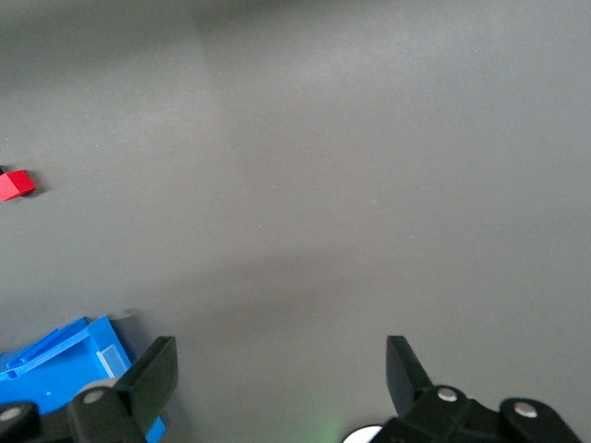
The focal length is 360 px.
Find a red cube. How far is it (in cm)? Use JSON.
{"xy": [15, 182], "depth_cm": 56.6}
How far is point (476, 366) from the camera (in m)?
0.644
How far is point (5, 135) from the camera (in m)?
0.573
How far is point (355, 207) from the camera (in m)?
0.579
